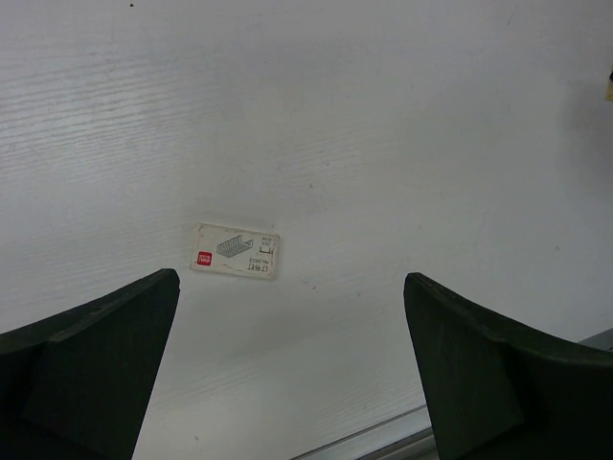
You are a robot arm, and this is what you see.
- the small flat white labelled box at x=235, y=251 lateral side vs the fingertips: Left
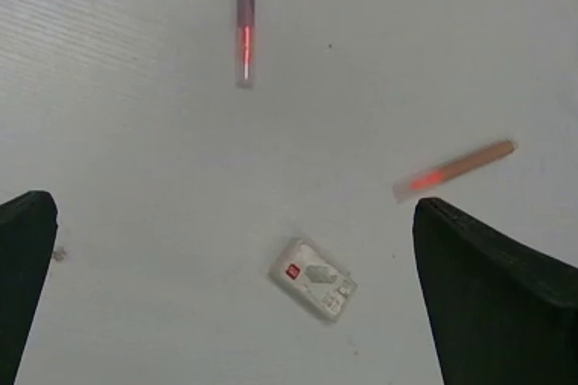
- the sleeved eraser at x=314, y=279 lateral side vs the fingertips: Right
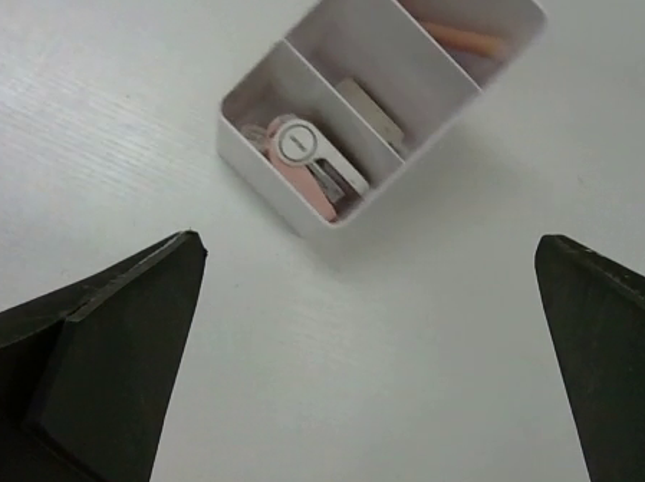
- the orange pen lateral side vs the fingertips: Right
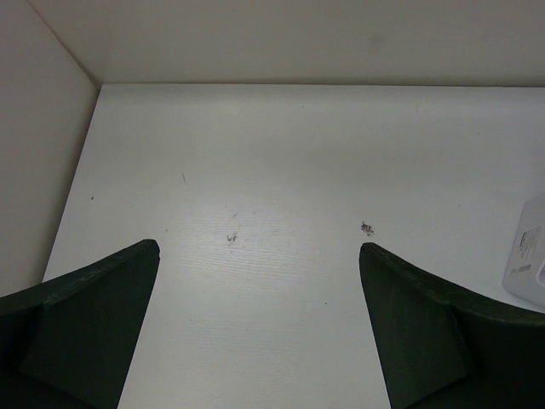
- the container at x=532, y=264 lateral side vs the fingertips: Right
